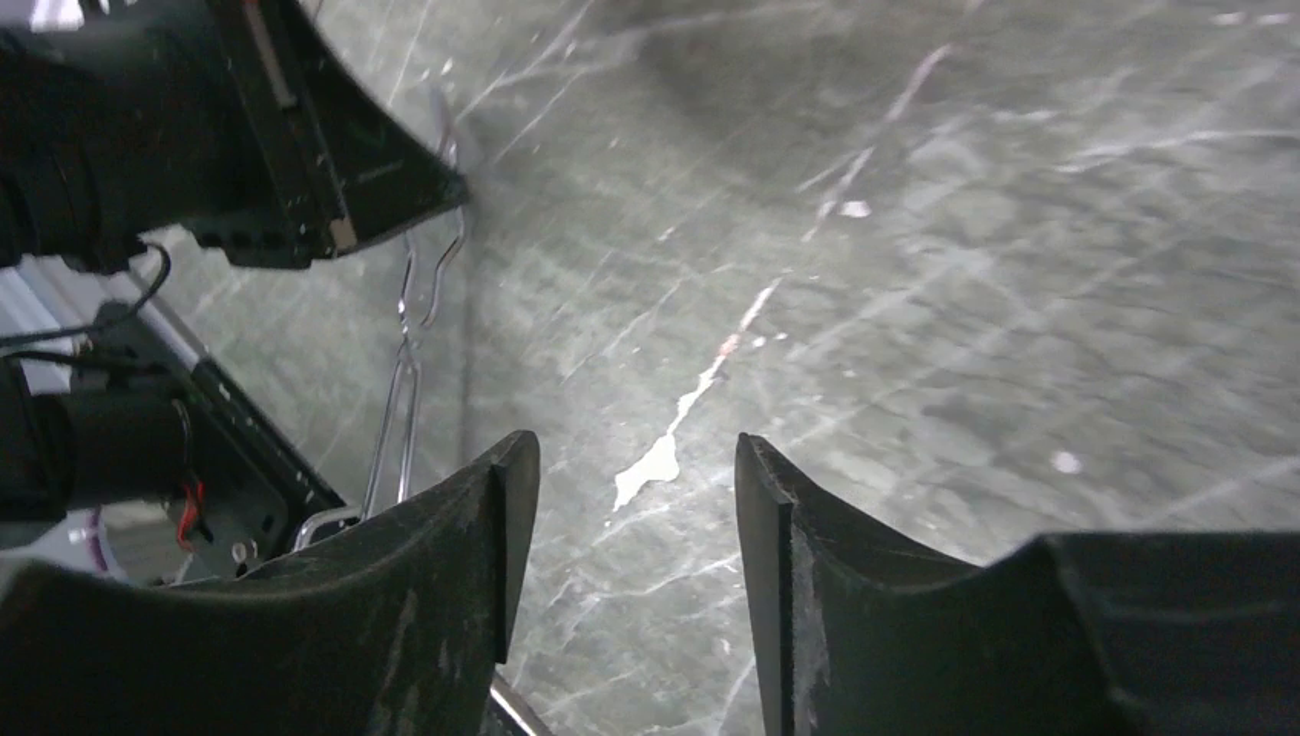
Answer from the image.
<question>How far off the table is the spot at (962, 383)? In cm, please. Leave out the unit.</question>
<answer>0.0</answer>
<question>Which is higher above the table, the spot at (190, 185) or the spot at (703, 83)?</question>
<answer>spot at (190, 185)</answer>
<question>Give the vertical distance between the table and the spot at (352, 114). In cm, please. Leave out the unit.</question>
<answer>7.5</answer>
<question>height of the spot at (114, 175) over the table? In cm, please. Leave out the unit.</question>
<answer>14.7</answer>
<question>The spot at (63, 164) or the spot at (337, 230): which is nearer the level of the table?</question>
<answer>spot at (337, 230)</answer>
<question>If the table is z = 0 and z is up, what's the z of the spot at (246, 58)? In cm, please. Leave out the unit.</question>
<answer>12.2</answer>
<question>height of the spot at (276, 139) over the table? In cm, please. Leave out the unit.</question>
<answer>11.2</answer>
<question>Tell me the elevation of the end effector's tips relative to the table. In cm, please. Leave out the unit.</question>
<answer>11.7</answer>
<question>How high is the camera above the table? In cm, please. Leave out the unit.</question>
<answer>25.3</answer>
